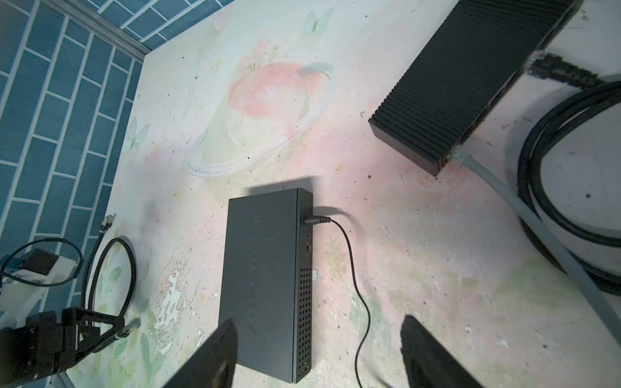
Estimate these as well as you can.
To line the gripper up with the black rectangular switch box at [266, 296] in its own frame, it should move 5 cm to the left and 8 cm down.
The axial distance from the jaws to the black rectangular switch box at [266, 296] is 9 cm.
